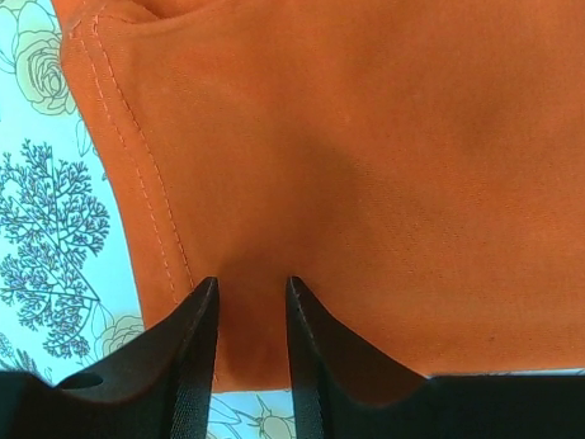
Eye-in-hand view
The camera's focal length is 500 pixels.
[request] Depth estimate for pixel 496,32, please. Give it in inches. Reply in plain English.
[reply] In this image, the depth of pixel 496,32 is roughly 4.6 inches.
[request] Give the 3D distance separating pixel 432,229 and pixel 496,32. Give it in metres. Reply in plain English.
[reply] The direct distance between pixel 432,229 and pixel 496,32 works out to 0.050 metres.
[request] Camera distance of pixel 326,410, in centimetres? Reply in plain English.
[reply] Pixel 326,410 appears at a camera distance of 6.3 centimetres.
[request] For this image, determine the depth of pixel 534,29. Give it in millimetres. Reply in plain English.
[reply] The depth of pixel 534,29 is 116 millimetres.
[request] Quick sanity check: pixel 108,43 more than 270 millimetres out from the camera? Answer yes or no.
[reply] no
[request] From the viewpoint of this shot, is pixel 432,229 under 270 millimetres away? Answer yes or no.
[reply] yes
